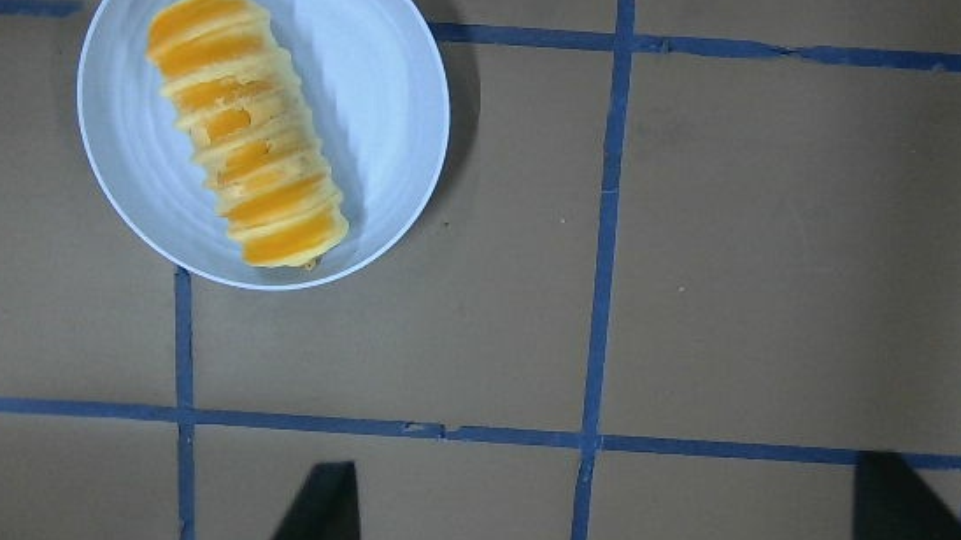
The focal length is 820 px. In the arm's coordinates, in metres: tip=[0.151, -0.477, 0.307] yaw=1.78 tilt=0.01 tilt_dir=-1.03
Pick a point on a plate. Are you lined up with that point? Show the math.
Plate: at (383, 76)
Spot straight below the gripper: (568, 218)
Gap right in the image ≈ -0.101 m
Gap up in the image ≈ 0.085 m
Image right, in the arm's axes = (cos(yaw), sin(yaw)) = (cos(1.78), sin(1.78)) = (-0.208, 0.978)
Image up, in the arm's axes = (-sin(yaw), cos(yaw)) = (-0.978, -0.208)
Move = gap right × image right + gap up × image up = -0.101 × (-0.208, 0.978) + 0.085 × (-0.978, -0.208) = (-0.062, -0.116) m
Target = tip + move = (0.151, -0.477) + (-0.062, -0.116) = (0.089, -0.593) m
Length of the move = √((-0.062)² + (-0.116)²) = 0.132 m
Lined up (within 0.02 m)? 0.132 ≥ 0.02, so no
